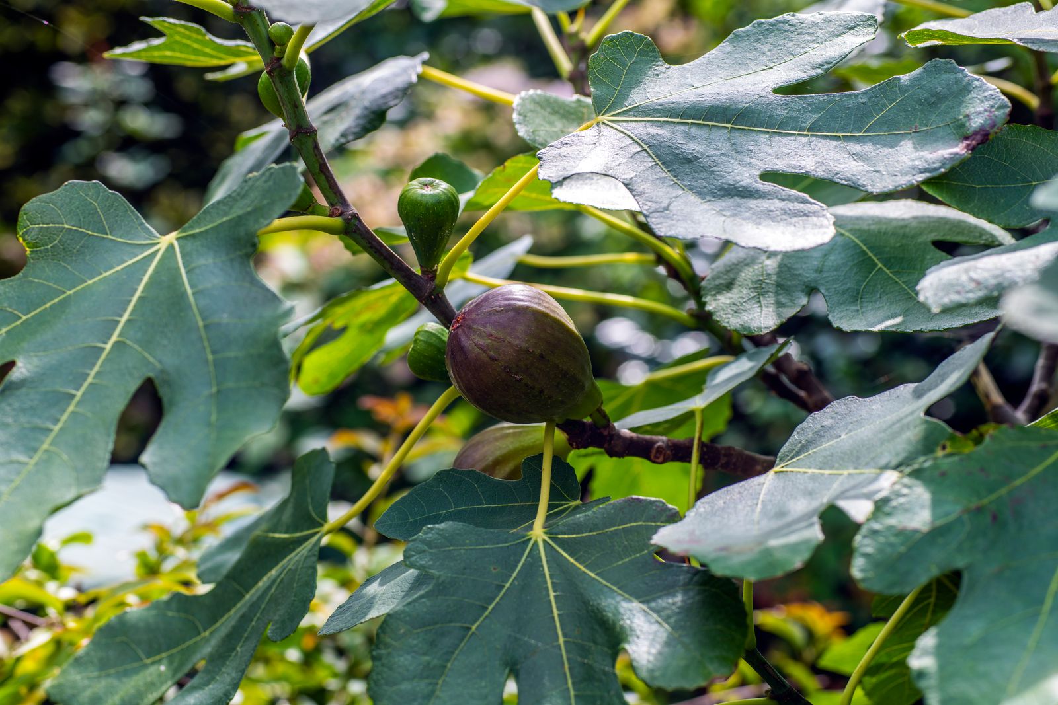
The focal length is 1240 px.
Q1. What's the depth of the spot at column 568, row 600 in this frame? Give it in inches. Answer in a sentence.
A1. The camera is separated from the spot at column 568, row 600 by 13.7 inches.

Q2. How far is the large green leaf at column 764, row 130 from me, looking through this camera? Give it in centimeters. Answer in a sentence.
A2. The estimated depth of the large green leaf at column 764, row 130 from the camera is 38.9 centimeters.

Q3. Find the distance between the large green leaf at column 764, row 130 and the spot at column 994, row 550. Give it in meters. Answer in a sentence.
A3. The segment joining the large green leaf at column 764, row 130 and the spot at column 994, row 550 has a length of 0.151 meters.

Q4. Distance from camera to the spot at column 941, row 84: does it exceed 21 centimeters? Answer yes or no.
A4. Yes.

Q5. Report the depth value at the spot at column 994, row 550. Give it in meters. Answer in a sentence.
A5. In this image, the depth of the spot at column 994, row 550 is roughly 0.302 meters.

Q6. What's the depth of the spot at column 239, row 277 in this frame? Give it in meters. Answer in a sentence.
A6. The distance between the lens and the spot at column 239, row 277 is 0.349 meters.

